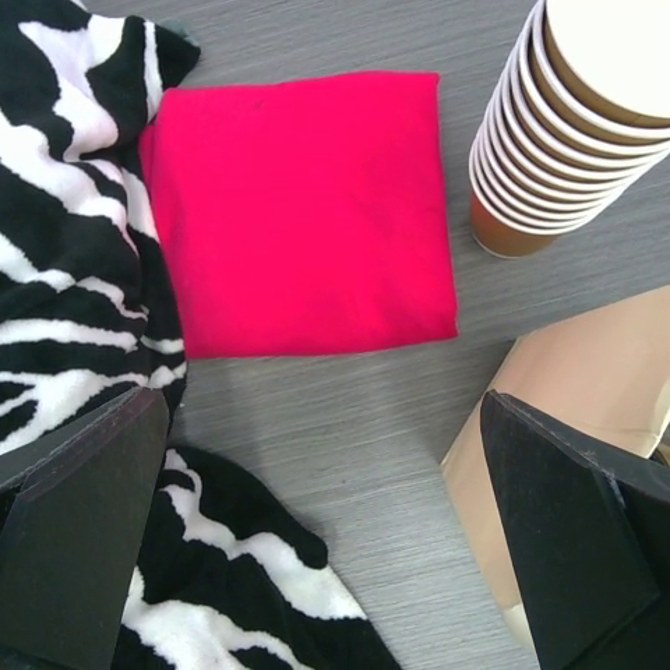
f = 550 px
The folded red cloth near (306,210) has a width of 22.0 centimetres.
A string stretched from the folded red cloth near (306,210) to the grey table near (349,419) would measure 15.9 centimetres.
